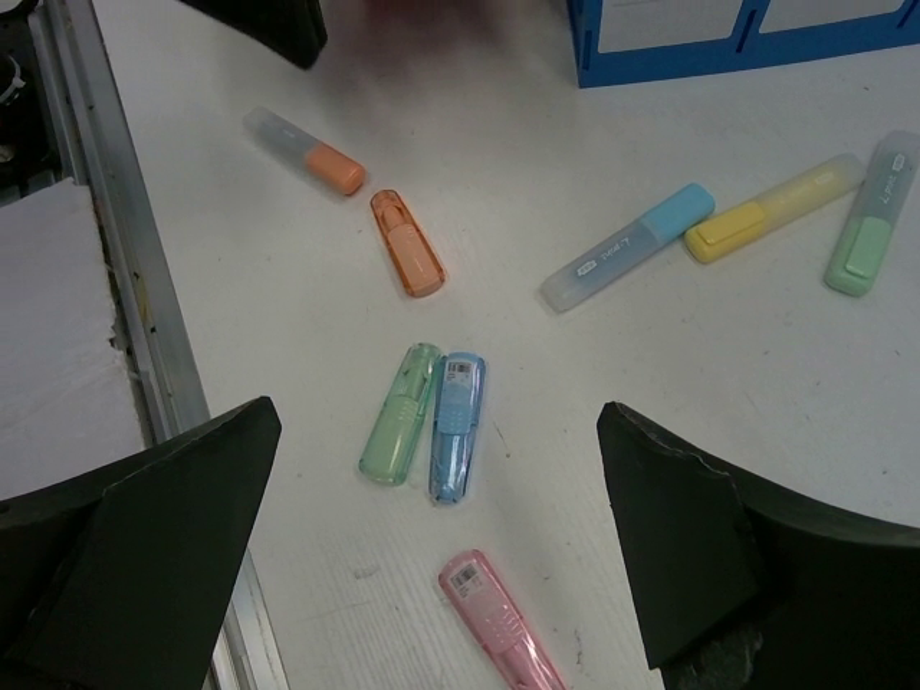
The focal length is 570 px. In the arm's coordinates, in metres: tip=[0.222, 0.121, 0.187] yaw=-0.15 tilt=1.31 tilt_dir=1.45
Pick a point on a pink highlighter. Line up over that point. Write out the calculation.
Pink highlighter: pixel (467, 578)
Where the gripper would land: (482, 512)
Gap right in the picture ≈ -0.007 m
Gap up in the picture ≈ -0.033 m
Picture right, in the arm's axes = (cos(yaw), sin(yaw)) = (cos(-0.15), sin(-0.15)) = (0.989, -0.149)
Picture up, in the arm's axes = (-sin(yaw), cos(yaw)) = (0.149, 0.989)
Move = gap right × picture right + gap up × picture up = -0.007 × (0.989, -0.149) + (-0.033) × (0.149, 0.989) = (-0.012, -0.032) m
New position = tip + move = (0.222, 0.121) + (-0.012, -0.032) = (0.210, 0.089) m
Length of the move = √((-0.012)² + (-0.032)²) = 0.034 m
Lined up before the move (within 0.02 m)? 0.034 ≥ 0.02, so no
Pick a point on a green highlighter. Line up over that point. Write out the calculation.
Green highlighter: pixel (388, 453)
Where the gripper would land: (482, 512)
Gap right in the picture ≈ -0.051 m
Gap up in the picture ≈ 0.031 m
Picture right, in the arm's axes = (cos(yaw), sin(yaw)) = (cos(-0.15), sin(-0.15)) = (0.989, -0.149)
Picture up, in the arm's axes = (-sin(yaw), cos(yaw)) = (0.149, 0.989)
Move = gap right × picture right + gap up × picture up = -0.051 × (0.989, -0.149) + 0.031 × (0.149, 0.989) = (-0.046, 0.038) m
New position = tip + move = (0.222, 0.121) + (-0.046, 0.038) = (0.176, 0.159) m
Length of the move = √((-0.046)² + 0.038²) = 0.060 m
Lined up before the move (within 0.02 m)? 0.060 ≥ 0.02, so no
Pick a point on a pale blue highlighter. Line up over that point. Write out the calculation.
Pale blue highlighter: pixel (601, 265)
Where the gripper would land: (482, 512)
Gap right in the picture ≈ 0.075 m
Gap up in the picture ≈ 0.142 m
Picture right, in the arm's axes = (cos(yaw), sin(yaw)) = (cos(-0.15), sin(-0.15)) = (0.989, -0.149)
Picture up, in the arm's axes = (-sin(yaw), cos(yaw)) = (0.149, 0.989)
Move = gap right × picture right + gap up × picture up = 0.075 × (0.989, -0.149) + 0.142 × (0.149, 0.989) = (0.095, 0.129) m
New position = tip + move = (0.222, 0.121) + (0.095, 0.129) = (0.317, 0.250) m
Length of the move = √(0.095² + 0.129²) = 0.160 m
Lined up before the move (within 0.02 m)? 0.160 ≥ 0.02, so no
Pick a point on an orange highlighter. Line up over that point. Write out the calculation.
Orange highlighter: pixel (420, 269)
Where the gripper would land: (482, 512)
Gap right in the picture ≈ -0.036 m
Gap up in the picture ≈ 0.146 m
Picture right, in the arm's axes = (cos(yaw), sin(yaw)) = (cos(-0.15), sin(-0.15)) = (0.989, -0.149)
Picture up, in the arm's axes = (-sin(yaw), cos(yaw)) = (0.149, 0.989)
Move = gap right × picture right + gap up × picture up = -0.036 × (0.989, -0.149) + 0.146 × (0.149, 0.989) = (-0.014, 0.150) m
New position = tip + move = (0.222, 0.121) + (-0.014, 0.150) = (0.208, 0.271) m
Length of the move = √((-0.014)² + 0.150²) = 0.151 m
Lined up before the move (within 0.02 m)? 0.151 ≥ 0.02, so no
